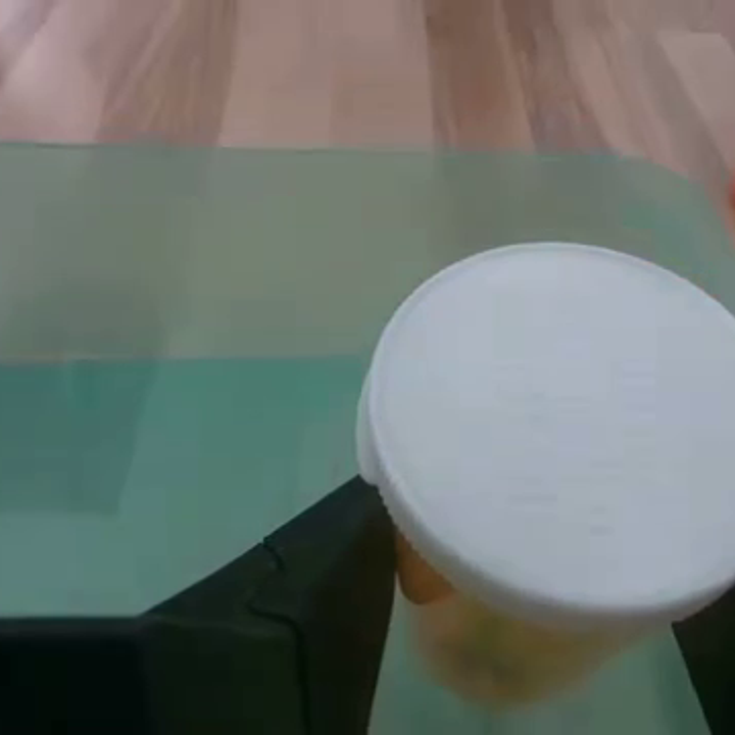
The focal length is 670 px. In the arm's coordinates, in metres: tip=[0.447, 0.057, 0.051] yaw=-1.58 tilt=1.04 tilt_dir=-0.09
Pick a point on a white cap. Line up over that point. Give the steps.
White cap: at (578, 452)
Where the gripper would land: (527, 484)
Gap right in the image ~ -0.003 m
Gap up in the image ~ -0.016 m (measured parallel to the ground, though from here the point appears above the landing spot)
Image right, in the arm's axes = (cos(yaw), sin(yaw)) = (cos(-1.58), sin(-1.58)) = (-0.009, -1.000)
Image up, in the arm's axes = (-sin(yaw), cos(yaw)) = (1.000, -0.009)
Move = gap right * image right + gap up * image up = -0.003 * (-0.009, -1.000) + (-0.016) * (1.000, -0.009) = (-0.016, 0.003) m
Goal = tip + move = (0.447, 0.057) + (-0.016, 0.003) = (0.431, 0.060) m
Distance to move = sqrt((-0.016)**2 + 0.003**2) = 0.016 m
Lined up before moving (within 0.02 m)? 0.016 < 0.02, so yes
